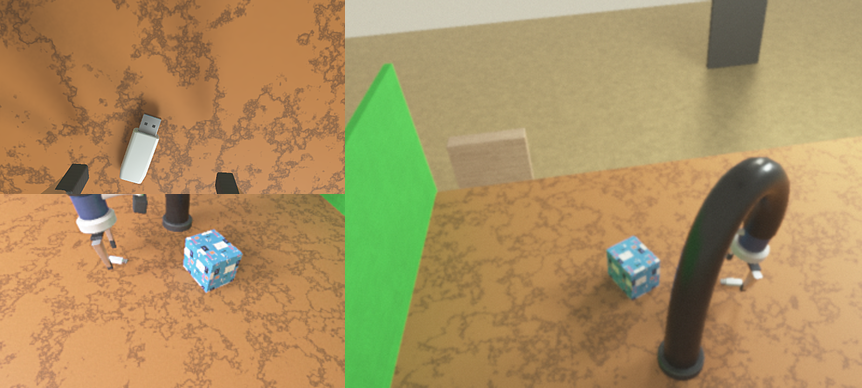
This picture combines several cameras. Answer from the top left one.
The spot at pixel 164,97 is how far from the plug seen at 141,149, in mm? 37 mm.
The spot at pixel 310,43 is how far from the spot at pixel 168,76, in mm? 97 mm.
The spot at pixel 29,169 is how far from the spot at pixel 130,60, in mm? 100 mm.
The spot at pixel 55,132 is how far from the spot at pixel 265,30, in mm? 152 mm.
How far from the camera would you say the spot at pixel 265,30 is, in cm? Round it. 14 cm.
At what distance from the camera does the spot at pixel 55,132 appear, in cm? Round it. 14 cm.
